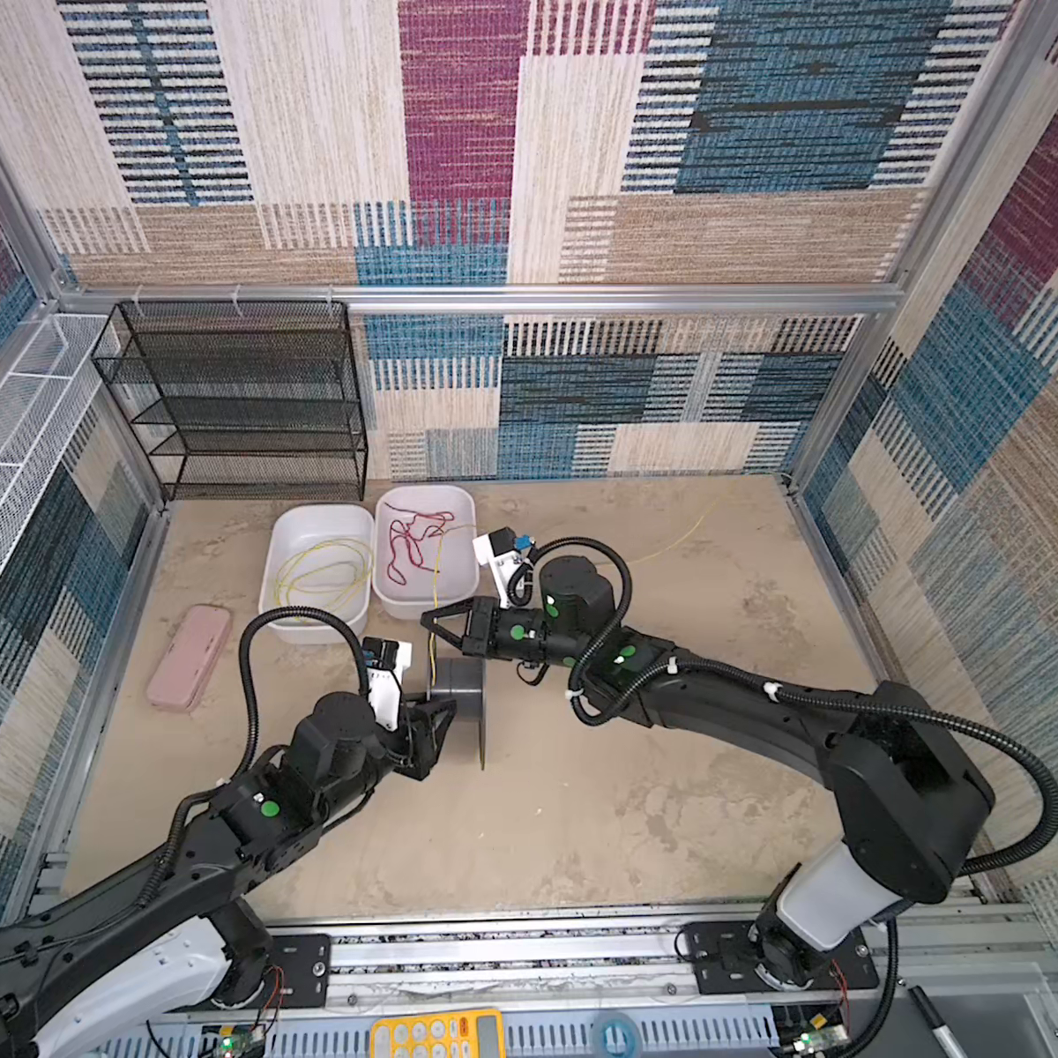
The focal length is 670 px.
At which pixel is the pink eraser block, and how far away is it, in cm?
(181, 679), 95.4 cm
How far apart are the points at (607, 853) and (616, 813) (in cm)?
5.1
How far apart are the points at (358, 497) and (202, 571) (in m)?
0.291
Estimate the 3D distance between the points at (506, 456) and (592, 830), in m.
0.666
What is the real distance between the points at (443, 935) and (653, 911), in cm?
25.6
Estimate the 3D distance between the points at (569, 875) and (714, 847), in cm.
18.6
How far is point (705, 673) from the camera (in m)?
0.586
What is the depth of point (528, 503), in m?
1.218
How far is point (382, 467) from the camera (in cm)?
124.6
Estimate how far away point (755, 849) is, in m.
0.828
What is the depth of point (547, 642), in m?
0.697
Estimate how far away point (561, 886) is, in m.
0.802
